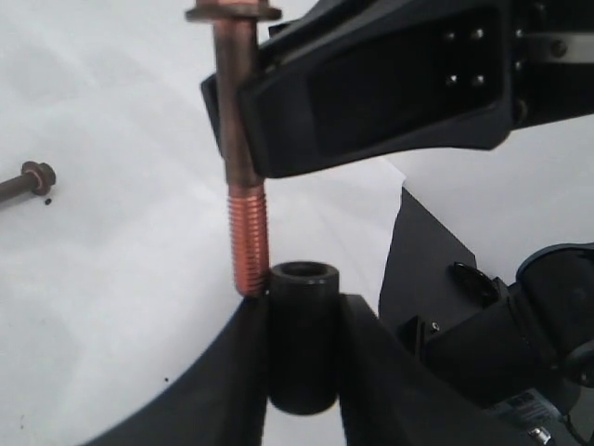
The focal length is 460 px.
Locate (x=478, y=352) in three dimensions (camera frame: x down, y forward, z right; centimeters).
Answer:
(11.5, 35.6, 13.9)

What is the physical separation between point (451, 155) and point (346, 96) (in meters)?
0.597

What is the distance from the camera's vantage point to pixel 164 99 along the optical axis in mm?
404

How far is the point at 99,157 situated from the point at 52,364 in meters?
0.146

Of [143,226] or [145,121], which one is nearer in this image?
[143,226]

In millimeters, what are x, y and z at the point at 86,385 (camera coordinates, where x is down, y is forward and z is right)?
(83, 211, -96)

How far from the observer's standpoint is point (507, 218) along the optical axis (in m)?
0.649

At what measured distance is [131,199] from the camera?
0.302 meters

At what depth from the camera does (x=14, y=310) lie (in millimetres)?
211

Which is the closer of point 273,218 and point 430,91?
point 430,91

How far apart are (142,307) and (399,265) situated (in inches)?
12.28

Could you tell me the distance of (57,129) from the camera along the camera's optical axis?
29.9 centimetres

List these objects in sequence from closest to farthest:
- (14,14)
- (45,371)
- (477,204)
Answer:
(45,371), (14,14), (477,204)

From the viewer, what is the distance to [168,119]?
388mm

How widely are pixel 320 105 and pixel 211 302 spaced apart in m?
0.214

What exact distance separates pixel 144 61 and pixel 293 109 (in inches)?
14.46

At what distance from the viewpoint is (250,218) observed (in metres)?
0.108

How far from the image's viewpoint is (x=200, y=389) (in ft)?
0.243

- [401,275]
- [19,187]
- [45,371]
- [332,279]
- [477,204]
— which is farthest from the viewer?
[477,204]

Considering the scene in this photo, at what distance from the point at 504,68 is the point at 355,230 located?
0.381 metres

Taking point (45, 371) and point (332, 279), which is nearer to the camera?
point (332, 279)

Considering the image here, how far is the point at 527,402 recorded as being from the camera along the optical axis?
13.65 inches

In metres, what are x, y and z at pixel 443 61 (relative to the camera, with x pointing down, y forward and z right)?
(-0.033, 0.107, 0.034)
